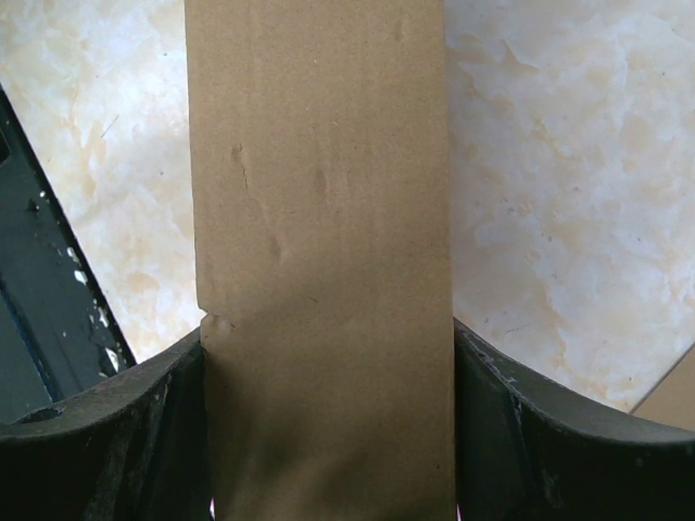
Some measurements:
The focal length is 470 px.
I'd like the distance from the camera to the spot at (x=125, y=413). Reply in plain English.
0.075 m from the camera.
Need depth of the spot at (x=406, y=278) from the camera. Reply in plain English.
Depth: 0.108 m.
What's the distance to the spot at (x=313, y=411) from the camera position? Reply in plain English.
Looks like 0.111 m.
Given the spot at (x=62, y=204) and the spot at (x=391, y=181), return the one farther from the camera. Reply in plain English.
The spot at (x=62, y=204) lies farther out.
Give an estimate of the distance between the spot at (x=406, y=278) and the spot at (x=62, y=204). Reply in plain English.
0.305 m or so.
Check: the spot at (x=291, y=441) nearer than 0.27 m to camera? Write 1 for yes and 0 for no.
1
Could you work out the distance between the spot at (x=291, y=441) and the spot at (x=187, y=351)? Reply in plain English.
Around 0.033 m, point to point.
